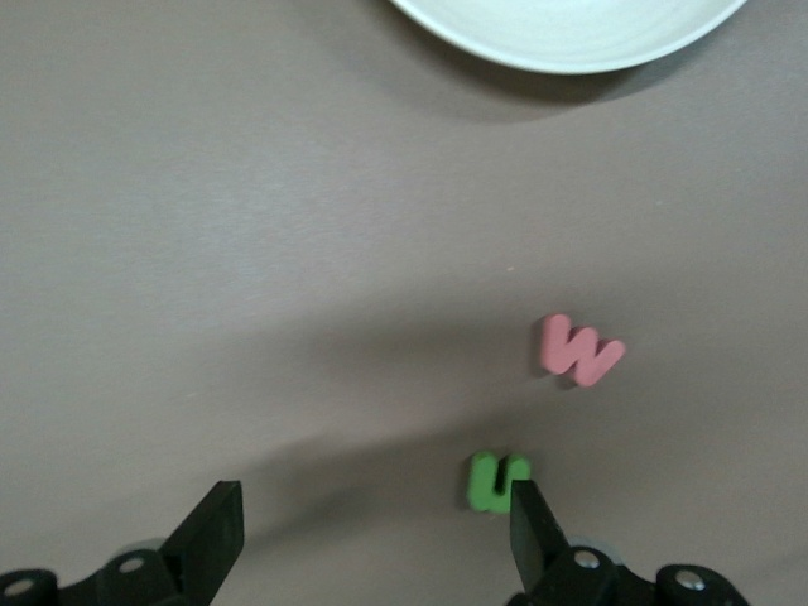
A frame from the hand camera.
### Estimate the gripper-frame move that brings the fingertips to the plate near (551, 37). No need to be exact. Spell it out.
Right by seven centimetres, up by seventeen centimetres and forward by four centimetres.

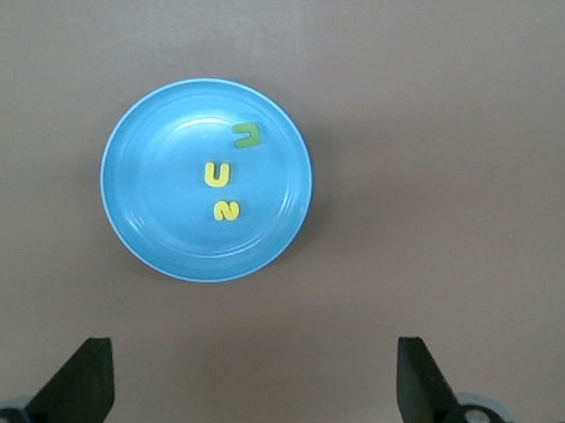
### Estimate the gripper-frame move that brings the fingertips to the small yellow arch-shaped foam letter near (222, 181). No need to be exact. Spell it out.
Left by five centimetres, up by two centimetres and forward by thirty-one centimetres.

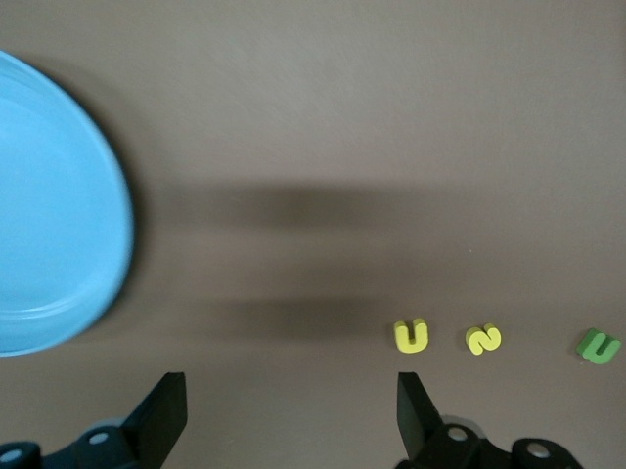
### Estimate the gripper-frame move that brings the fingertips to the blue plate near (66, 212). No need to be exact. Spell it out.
Left by sixteen centimetres, up by seven centimetres and forward by nine centimetres.

